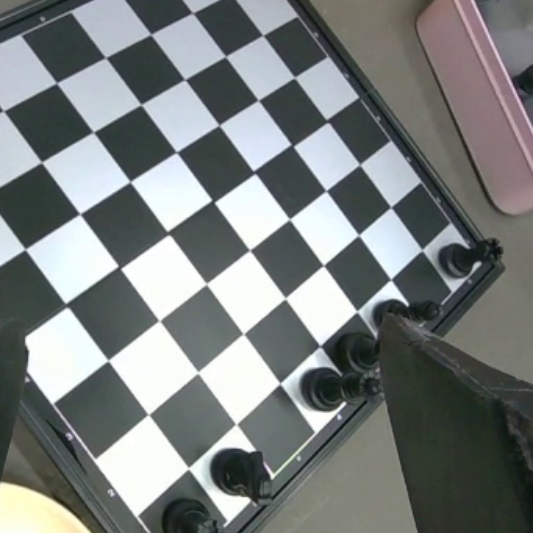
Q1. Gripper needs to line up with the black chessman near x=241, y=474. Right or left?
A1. Right.

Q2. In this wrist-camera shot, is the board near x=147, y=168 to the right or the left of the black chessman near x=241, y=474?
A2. Left.

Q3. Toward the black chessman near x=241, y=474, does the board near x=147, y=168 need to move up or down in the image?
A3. Down.

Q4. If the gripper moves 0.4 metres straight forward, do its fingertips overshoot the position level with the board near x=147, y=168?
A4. Yep.

